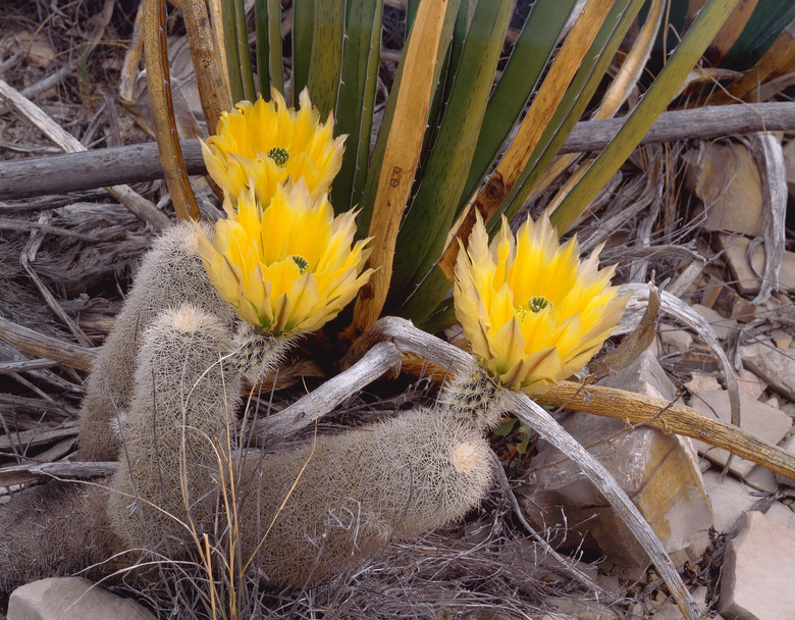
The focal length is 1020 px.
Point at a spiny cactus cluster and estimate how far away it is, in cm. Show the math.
Location: (174, 429)
Opposite edges: (152, 550), (197, 309)
Span in the image = √((197 - 152)² + (550 - 309)²) = 245 px
Physical span ≈ 13.6 cm
Depth = focal length · physical span / span in the image = 1020 · 13.6 / 245 = 56.6 cm
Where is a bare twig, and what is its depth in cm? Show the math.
Location: (329, 393)
Opposite edges: (261, 436), (398, 351)
Span in the image = √((398 - 261)² + (436 - 351)²) = 161 px
Physical span ≈ 10.2 cm
Depth = focal length · physical span / span in the image = 1020 · 10.2 / 161 = 64.6 cm
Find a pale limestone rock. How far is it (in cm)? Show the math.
Location: (632, 469)
Opposite edges: (540, 526), (689, 441)
Span in the image = √((689 - 540)² + (526 - 441)²) = 172 px
Physical span ≈ 12.2 cm
Depth = focal length · physical span / span in the image = 1020 · 12.2 / 172 = 72.3 cm
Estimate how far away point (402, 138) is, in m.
0.60
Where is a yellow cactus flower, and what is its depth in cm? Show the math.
Location: (533, 305)
Opposite edges: (472, 231), (586, 362)
Span in the image = √((586 - 472)² + (362 - 231)²) = 174 px
Physical span ≈ 9.0 cm
Depth = focal length · physical span / span in the image = 1020 · 9.0 / 174 = 52.8 cm
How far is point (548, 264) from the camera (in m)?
0.55
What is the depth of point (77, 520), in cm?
63.4
